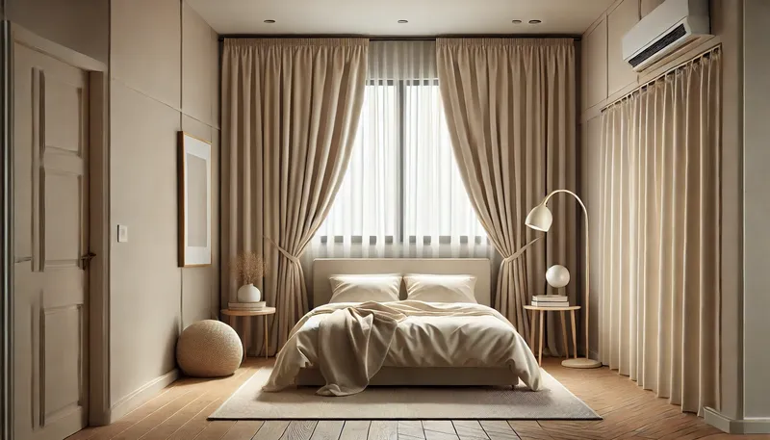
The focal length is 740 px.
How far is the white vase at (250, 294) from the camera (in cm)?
656.2
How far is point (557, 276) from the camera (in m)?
6.492
